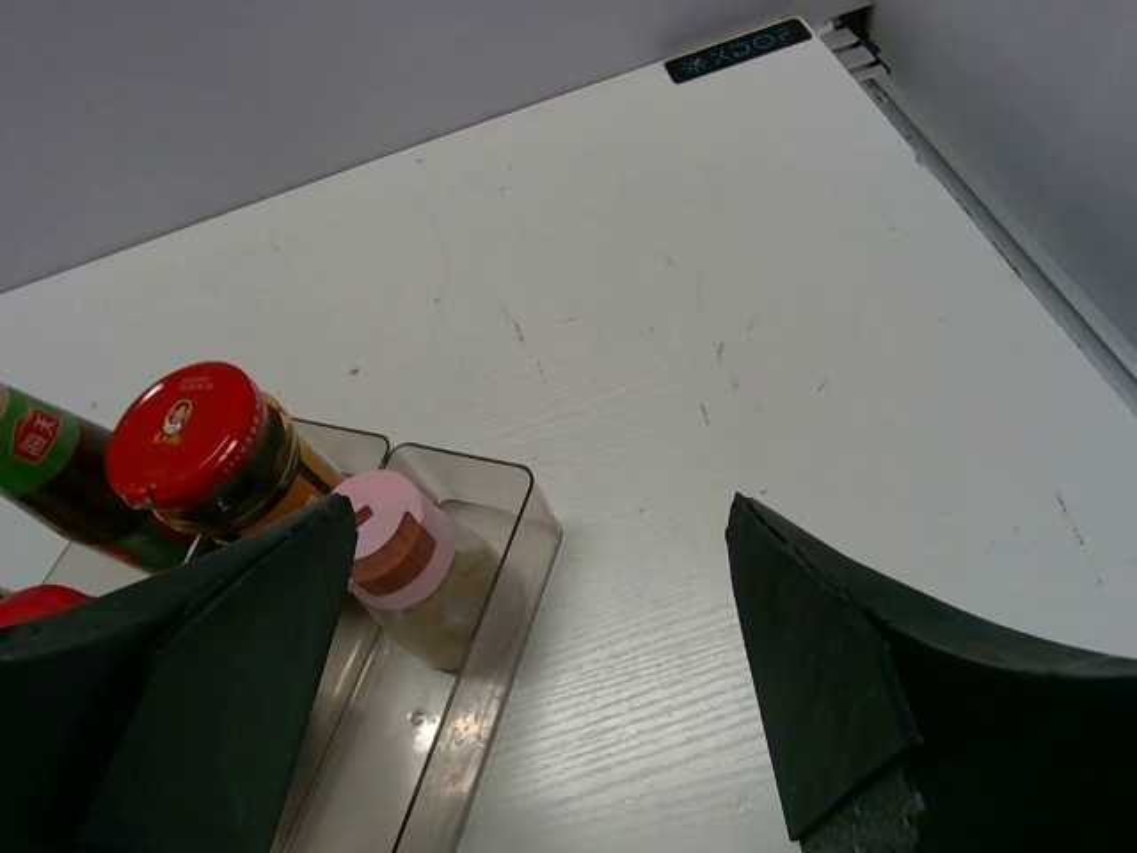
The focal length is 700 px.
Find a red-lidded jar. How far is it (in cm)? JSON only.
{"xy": [206, 452], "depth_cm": 25.9}
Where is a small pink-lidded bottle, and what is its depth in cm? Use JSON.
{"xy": [423, 569], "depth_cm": 26.3}
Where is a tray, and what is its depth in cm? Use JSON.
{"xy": [400, 733], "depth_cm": 32.7}
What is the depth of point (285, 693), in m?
0.114
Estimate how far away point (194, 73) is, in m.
0.492
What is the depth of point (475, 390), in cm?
42.2
